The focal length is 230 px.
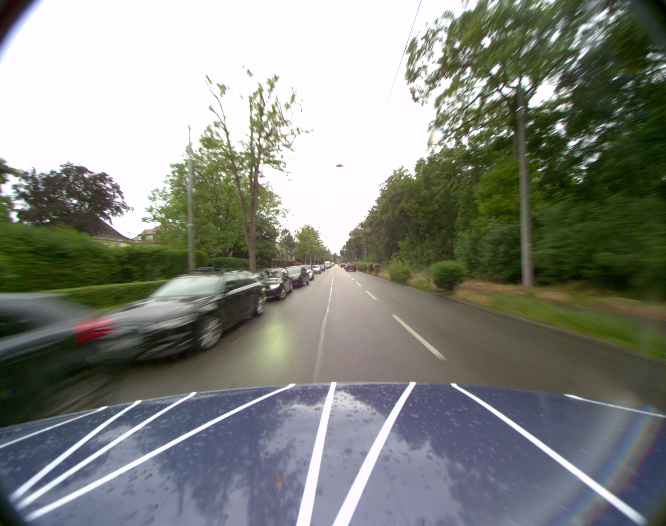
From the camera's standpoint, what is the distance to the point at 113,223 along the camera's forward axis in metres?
40.5

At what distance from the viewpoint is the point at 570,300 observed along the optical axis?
9432 mm

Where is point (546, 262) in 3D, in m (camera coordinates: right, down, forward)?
(11.27, -0.19, 12.42)

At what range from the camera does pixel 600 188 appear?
13.4m

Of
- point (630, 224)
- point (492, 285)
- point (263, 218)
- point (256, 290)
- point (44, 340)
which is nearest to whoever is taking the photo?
point (44, 340)

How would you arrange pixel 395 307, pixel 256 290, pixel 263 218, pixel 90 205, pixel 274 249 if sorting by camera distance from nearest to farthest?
pixel 256 290 → pixel 395 307 → pixel 263 218 → pixel 274 249 → pixel 90 205

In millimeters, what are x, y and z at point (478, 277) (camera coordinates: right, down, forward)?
(10595, 892, 17184)

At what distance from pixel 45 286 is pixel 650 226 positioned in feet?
81.1

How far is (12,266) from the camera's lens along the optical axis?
972cm

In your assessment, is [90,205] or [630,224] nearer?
[630,224]

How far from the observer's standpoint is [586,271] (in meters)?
10.5

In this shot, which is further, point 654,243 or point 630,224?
point 630,224

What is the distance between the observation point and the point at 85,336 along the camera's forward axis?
97.6 inches

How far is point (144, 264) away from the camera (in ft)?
49.2

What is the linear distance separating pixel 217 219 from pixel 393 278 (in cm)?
1989

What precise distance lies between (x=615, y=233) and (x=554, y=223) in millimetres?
2504

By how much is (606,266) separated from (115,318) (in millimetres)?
15032

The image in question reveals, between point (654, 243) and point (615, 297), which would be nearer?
point (654, 243)

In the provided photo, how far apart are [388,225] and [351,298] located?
39.8 meters

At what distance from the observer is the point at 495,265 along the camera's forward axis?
1536 centimetres

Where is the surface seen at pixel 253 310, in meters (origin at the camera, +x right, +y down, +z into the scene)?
(-2.32, 1.30, 6.76)

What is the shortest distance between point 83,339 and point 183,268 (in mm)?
13930

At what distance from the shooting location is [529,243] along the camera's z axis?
1180 cm
